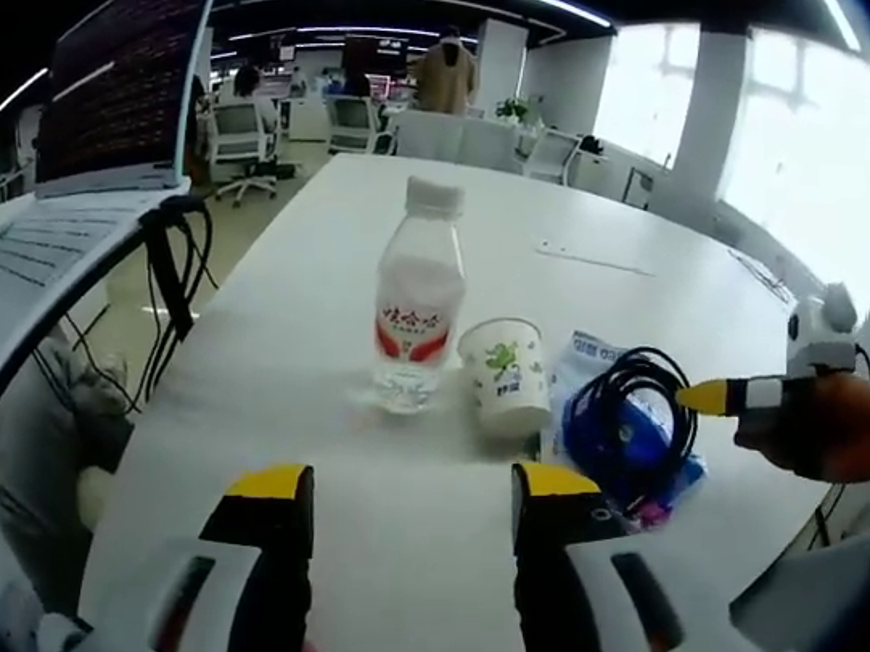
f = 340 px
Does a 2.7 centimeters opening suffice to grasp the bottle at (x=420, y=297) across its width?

no

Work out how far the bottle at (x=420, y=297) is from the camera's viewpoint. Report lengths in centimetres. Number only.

18.8

